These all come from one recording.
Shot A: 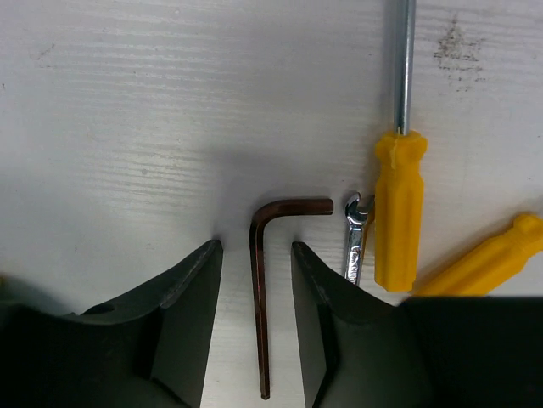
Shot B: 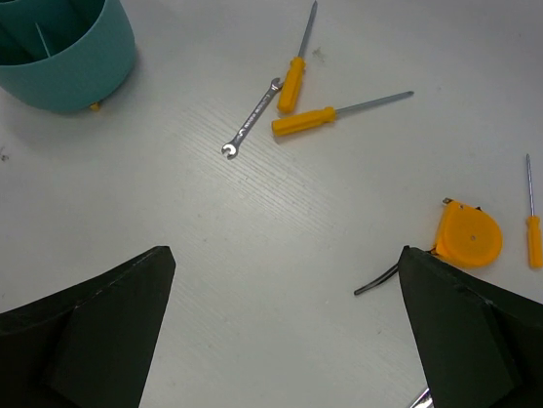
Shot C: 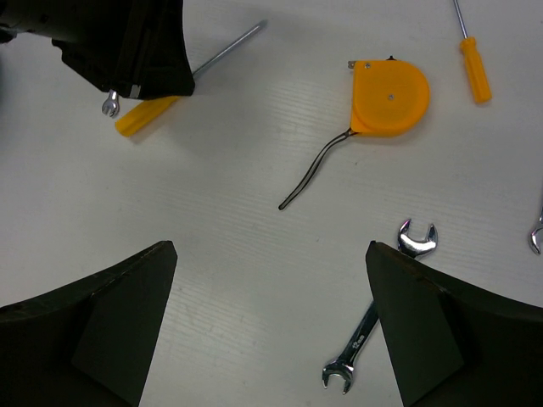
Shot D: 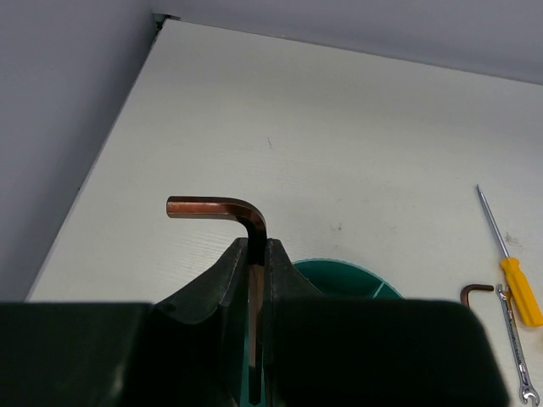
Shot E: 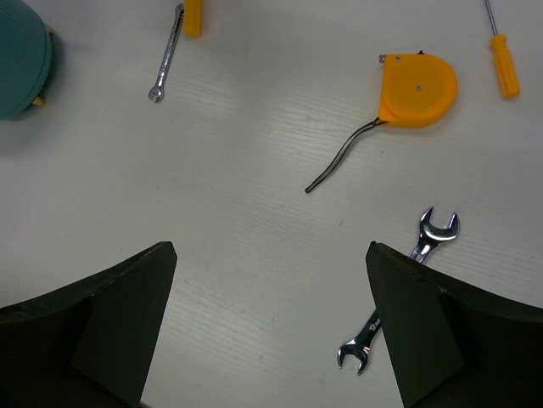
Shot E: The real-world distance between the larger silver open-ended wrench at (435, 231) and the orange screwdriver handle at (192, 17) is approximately 298 millimeters.
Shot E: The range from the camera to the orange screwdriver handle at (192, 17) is 329 millimeters.
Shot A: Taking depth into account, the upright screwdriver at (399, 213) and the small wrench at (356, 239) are 27 millimeters apart.
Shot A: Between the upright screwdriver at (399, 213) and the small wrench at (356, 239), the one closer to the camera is the upright screwdriver.
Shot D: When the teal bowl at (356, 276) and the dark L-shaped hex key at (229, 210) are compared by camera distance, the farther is the teal bowl.
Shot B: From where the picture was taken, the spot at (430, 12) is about 451 millimeters away.
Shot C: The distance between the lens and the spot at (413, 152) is 259 millimeters.
